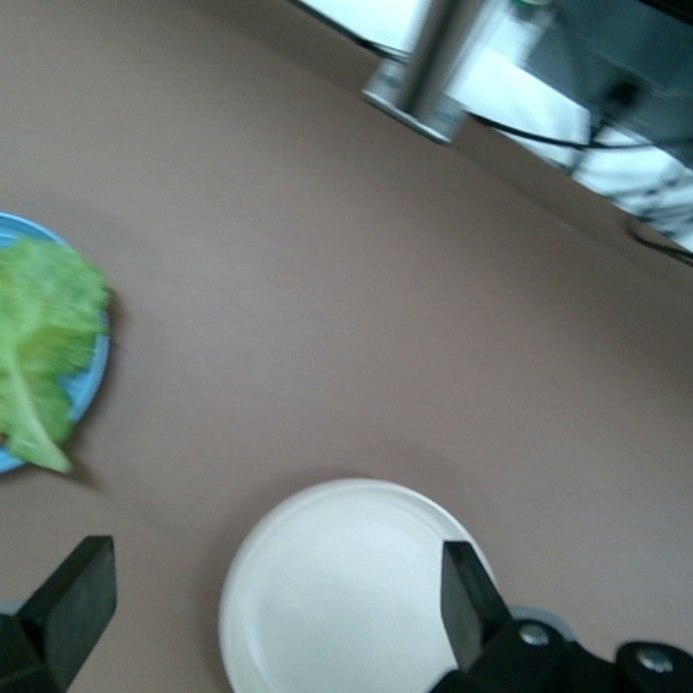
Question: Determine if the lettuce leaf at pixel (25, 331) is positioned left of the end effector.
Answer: Yes

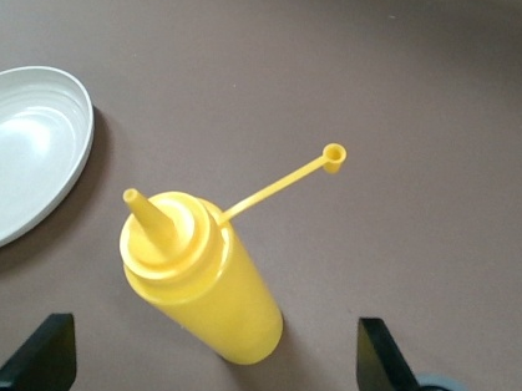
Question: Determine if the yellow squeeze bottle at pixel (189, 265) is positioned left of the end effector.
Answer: Yes

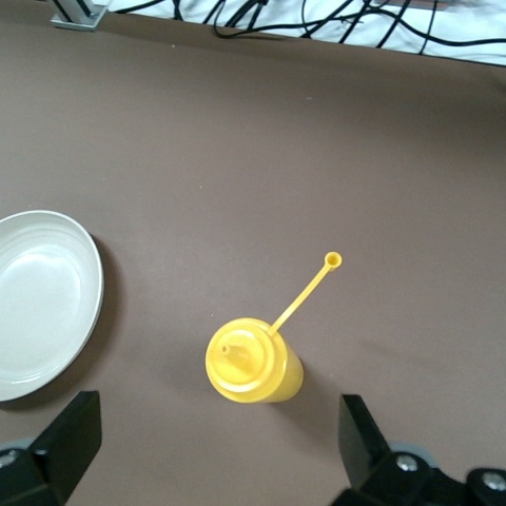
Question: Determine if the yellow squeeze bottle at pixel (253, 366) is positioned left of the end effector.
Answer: No

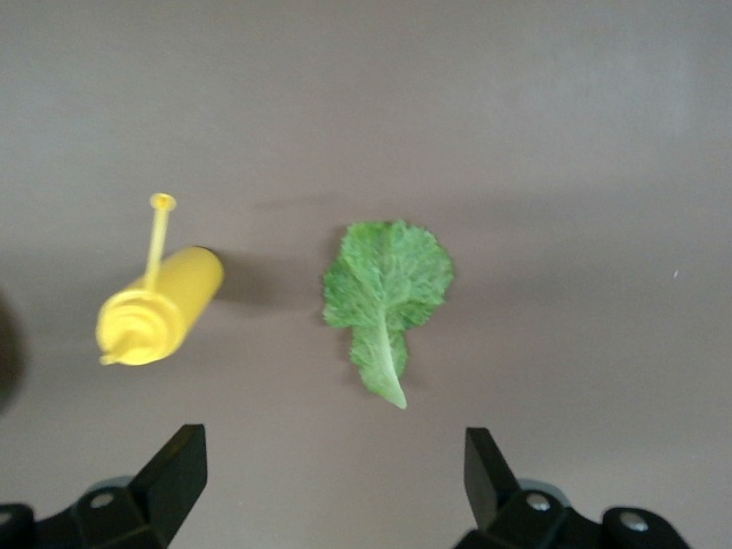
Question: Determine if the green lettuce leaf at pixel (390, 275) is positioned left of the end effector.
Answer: No

